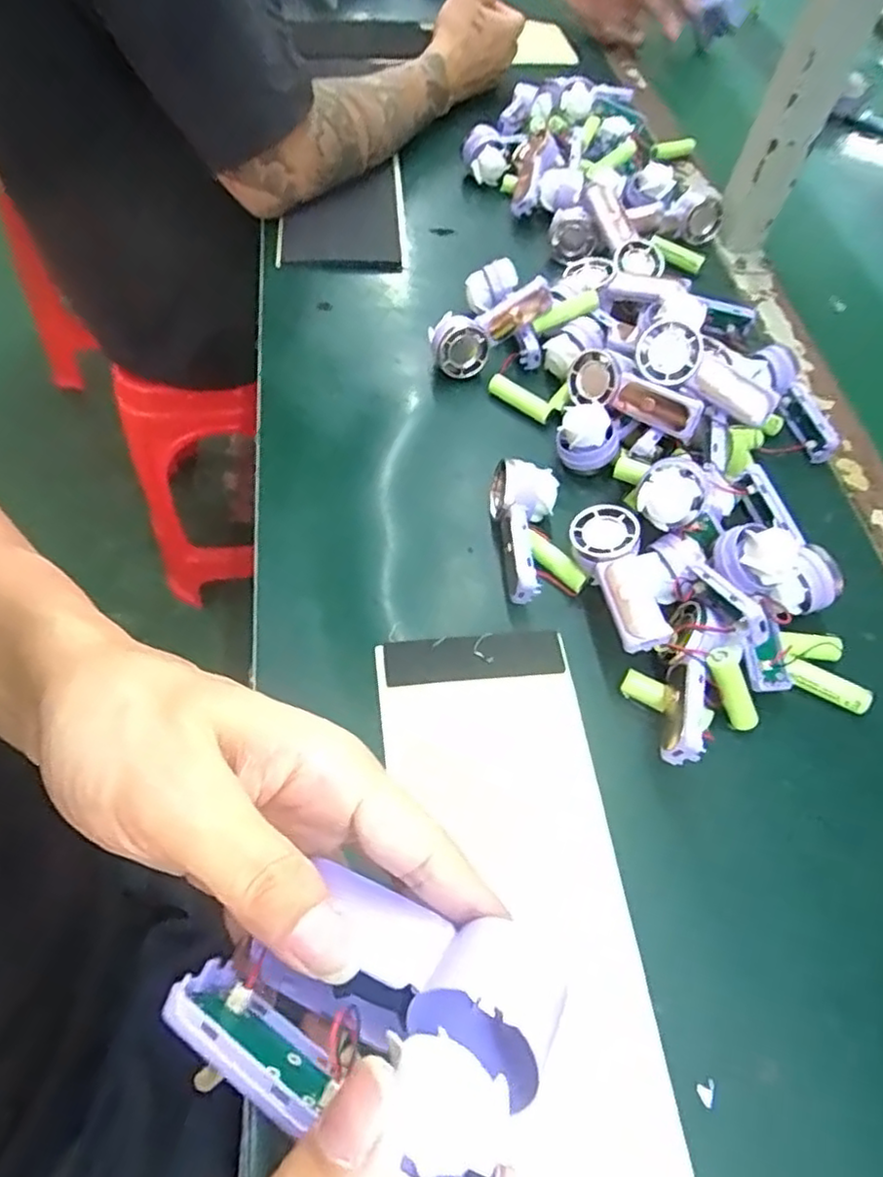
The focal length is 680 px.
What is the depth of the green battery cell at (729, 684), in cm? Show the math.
Opposite edges: (721, 647), (744, 732)
Physical size ≈ 4.7 cm
Apparent size = √((744 − 721)² + (732 − 647)²) = 88 px
Depth = focal length × physical size / apparent size = 680 × 4.7 / 88 = 36.3 cm
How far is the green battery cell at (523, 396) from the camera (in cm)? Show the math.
Opposite edges: (489, 381), (549, 416)
Physical size ≈ 4.9 cm
Apparent size = √((549 − 489)² + (416 − 381)²) = 69 px
Depth = focal length × physical size / apparent size = 680 × 4.9 / 69 = 48.3 cm
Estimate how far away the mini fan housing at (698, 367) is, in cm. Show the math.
Opposite edges: (636, 338), (778, 402)
Physical size ≈ 9.7 cm
Apparent size = √((778 − 636)² + (402 − 338)²) = 156 px
Depth = focal length × physical size / apparent size = 680 × 9.7 / 156 = 42.3 cm
